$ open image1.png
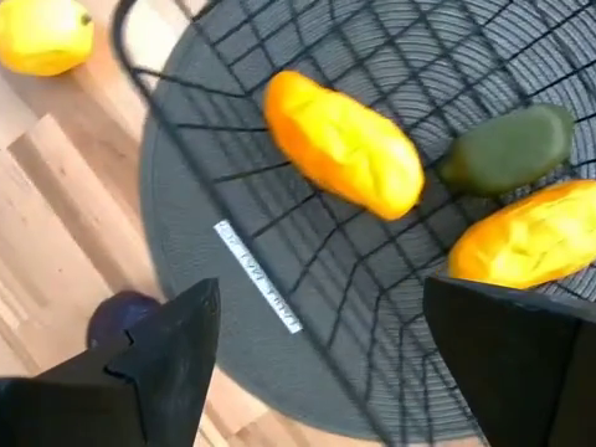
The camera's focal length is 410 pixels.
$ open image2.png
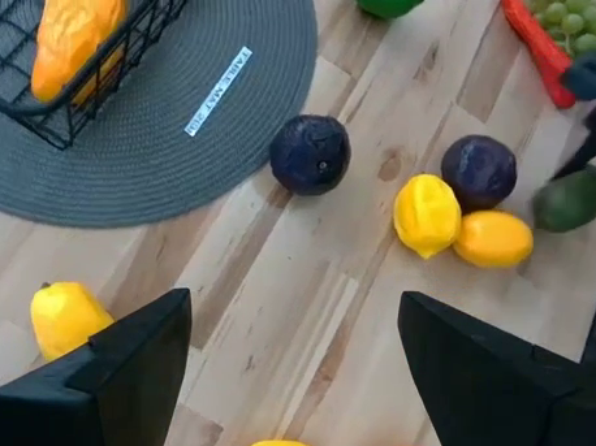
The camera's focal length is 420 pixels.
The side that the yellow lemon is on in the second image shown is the right.
